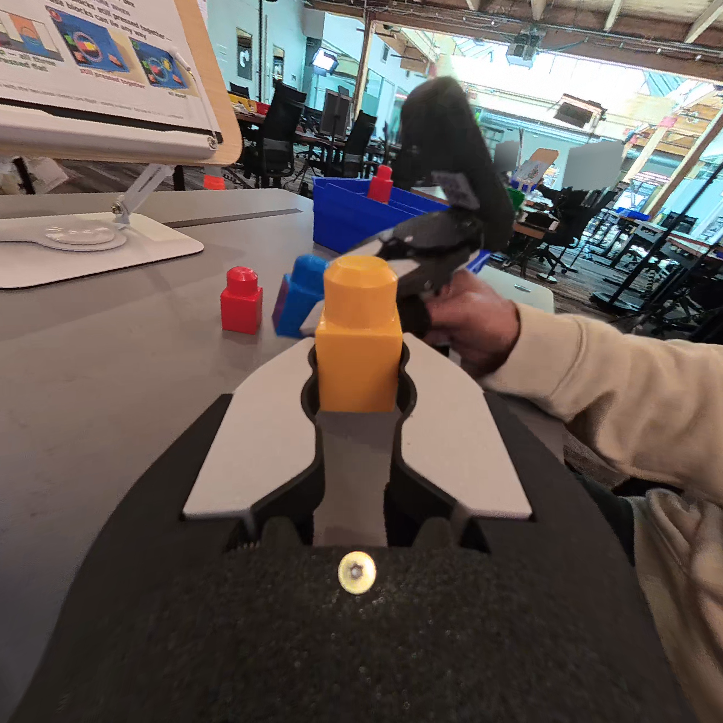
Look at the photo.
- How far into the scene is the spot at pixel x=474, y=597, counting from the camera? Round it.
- 5 cm.
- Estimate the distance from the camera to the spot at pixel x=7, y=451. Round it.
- 17 cm.
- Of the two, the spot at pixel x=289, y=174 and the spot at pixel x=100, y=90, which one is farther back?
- The spot at pixel x=289, y=174.
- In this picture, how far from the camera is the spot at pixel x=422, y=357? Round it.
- 11 cm.
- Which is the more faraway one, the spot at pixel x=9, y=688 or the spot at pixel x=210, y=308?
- The spot at pixel x=210, y=308.
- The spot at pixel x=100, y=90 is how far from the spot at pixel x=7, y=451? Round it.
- 30 cm.
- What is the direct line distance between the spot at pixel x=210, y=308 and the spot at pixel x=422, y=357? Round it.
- 28 cm.
